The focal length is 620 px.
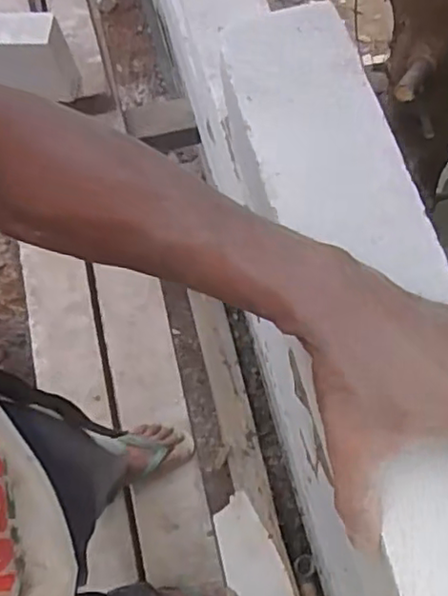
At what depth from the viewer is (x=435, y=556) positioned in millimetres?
321

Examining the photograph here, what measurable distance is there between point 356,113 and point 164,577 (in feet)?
3.91

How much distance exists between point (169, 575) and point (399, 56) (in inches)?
46.73

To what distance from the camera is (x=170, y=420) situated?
149.6 centimetres

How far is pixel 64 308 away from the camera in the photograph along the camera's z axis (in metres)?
1.60

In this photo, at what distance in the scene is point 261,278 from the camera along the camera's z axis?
0.31 meters

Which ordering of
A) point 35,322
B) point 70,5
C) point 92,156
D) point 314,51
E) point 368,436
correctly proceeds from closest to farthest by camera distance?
point 368,436 < point 92,156 < point 314,51 < point 35,322 < point 70,5

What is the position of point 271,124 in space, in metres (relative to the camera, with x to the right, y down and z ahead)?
(0.036, -0.126, 0.442)

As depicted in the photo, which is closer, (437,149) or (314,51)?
(314,51)

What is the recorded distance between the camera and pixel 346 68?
44.5 cm

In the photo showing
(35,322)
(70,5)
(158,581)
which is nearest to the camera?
(158,581)

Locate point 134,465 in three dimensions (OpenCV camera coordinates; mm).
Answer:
(-180, 358, 1391)

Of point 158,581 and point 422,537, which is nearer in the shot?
point 422,537

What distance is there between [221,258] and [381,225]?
0.436 ft

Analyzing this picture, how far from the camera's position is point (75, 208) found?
0.34 m

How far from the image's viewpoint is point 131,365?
154.5 cm

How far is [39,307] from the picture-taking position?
164.4 cm

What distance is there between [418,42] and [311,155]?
883mm

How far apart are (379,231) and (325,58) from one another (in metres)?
0.15

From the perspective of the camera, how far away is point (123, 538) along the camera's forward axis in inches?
54.59

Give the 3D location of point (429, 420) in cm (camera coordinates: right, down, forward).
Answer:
(10.3, 6.1, 29.7)

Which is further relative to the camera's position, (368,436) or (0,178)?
(0,178)

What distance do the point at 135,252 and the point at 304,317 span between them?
98 mm
